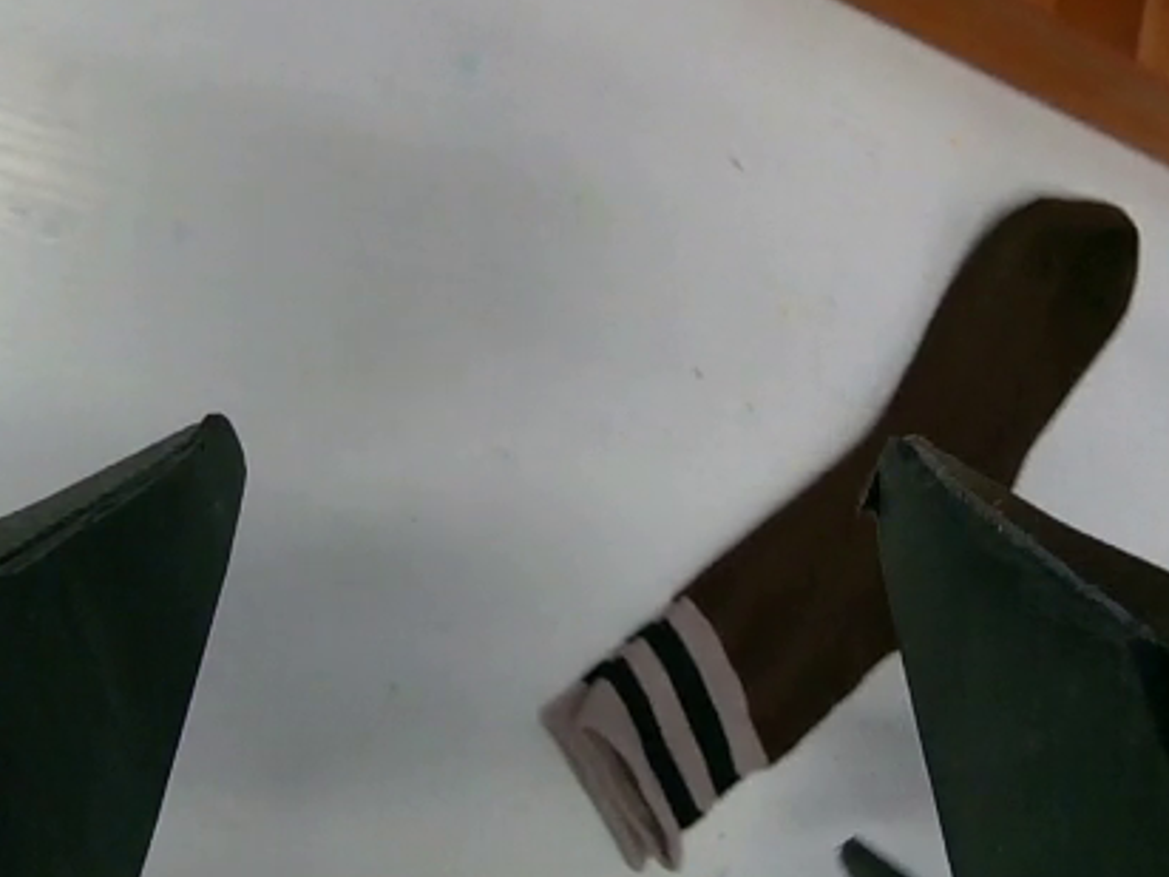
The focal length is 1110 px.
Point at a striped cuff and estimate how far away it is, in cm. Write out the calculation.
Location: (651, 730)
Edges: (593, 800), (739, 683)
Size in pixels = sqrt((739 - 593)^2 + (800 - 683)^2) = 187 px
True size ≈ 6.4 cm
Distance from the camera = focal length * true size / size in pixels = 1110 * 6.4 / 187 = 38.0 cm
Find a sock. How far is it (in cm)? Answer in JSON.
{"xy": [770, 637], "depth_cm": 39.7}
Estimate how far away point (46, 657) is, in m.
0.099
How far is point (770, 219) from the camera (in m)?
0.400
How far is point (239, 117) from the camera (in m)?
0.310
